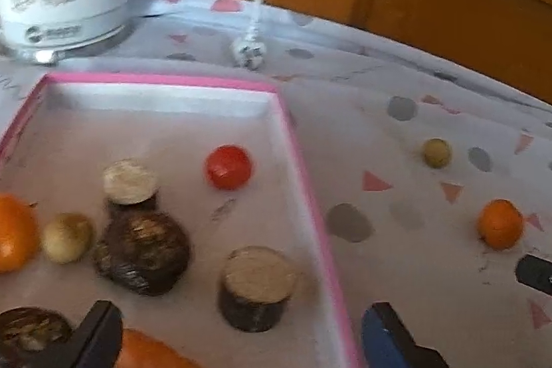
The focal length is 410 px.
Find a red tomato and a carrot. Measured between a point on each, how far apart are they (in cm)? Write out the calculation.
Red tomato: pixel (228, 167), depth ~ 24.6 cm
Carrot: pixel (146, 359), depth ~ 15.5 cm
Gap across the image ~ 9.0 cm
Depth gap = 24.6 - 15.5 = 9.1 cm
Total distance = sqrt(gap across the image**2 + depth gap**2) = sqrt(9.0**2 + 9.1**2) = 12.8 cm
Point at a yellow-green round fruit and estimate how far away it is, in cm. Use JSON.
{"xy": [69, 236], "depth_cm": 18.9}
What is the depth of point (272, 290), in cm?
17.9
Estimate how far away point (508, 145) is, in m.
0.376
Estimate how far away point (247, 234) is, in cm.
23.6
